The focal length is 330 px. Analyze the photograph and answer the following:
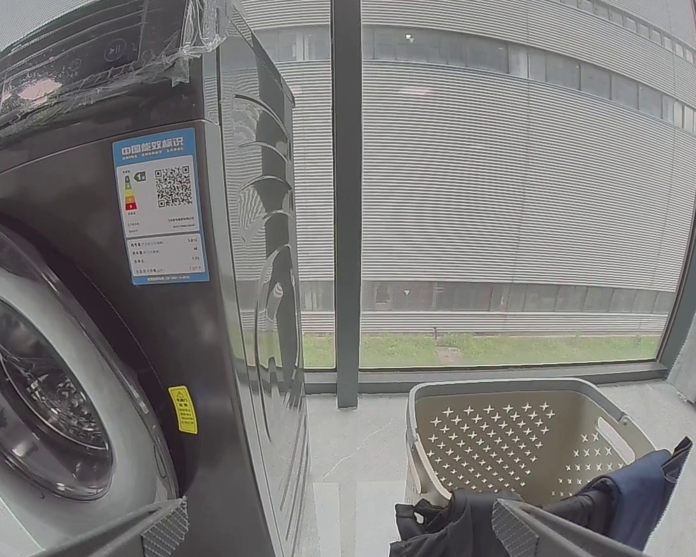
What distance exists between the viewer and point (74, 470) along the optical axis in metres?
0.323

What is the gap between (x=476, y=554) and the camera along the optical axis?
274mm

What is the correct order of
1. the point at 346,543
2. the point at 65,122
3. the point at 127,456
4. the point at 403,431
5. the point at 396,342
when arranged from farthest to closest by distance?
the point at 396,342 > the point at 403,431 > the point at 346,543 > the point at 127,456 > the point at 65,122

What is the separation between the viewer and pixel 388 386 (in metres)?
1.075

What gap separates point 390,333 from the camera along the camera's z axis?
3.641 ft

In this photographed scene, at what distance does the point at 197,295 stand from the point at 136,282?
0.052m

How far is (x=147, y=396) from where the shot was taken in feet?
0.793

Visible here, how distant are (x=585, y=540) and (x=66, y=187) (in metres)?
0.347

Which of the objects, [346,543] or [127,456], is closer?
[127,456]

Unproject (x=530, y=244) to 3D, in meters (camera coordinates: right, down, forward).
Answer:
(0.608, -0.127, 1.045)

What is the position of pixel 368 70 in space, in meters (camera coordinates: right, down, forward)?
(0.062, -0.600, 0.897)

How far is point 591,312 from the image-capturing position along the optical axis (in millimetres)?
1117

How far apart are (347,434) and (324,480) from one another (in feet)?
0.603

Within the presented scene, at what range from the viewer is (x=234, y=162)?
263mm

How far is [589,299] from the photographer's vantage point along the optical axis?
110.4 centimetres

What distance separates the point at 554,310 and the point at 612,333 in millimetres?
349

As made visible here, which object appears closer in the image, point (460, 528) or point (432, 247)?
point (460, 528)
